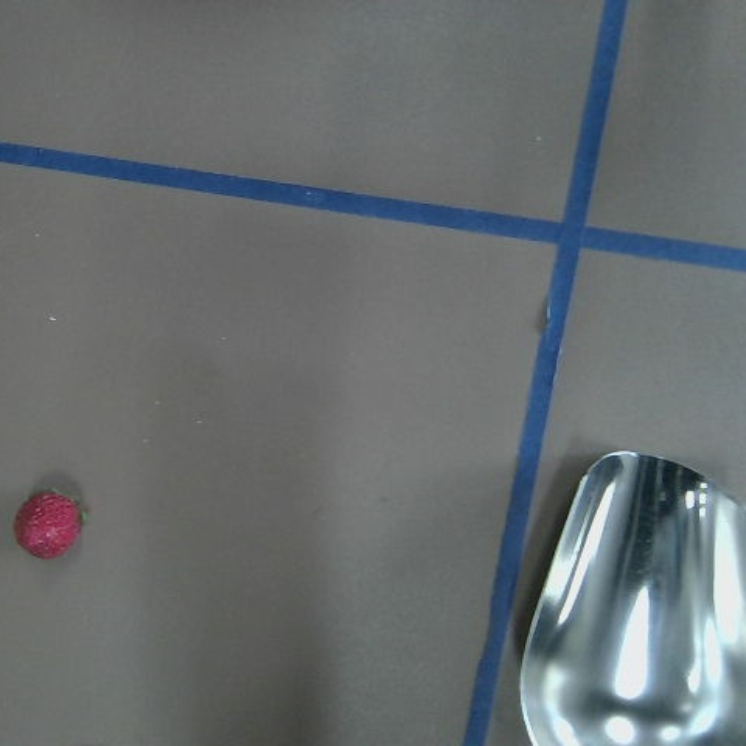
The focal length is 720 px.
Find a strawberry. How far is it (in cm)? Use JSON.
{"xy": [47, 524], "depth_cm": 34.4}
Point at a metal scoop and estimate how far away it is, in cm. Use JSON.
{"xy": [642, 656], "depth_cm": 31.4}
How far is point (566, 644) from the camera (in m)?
0.32
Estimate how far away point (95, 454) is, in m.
0.36
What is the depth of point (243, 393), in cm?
35.2
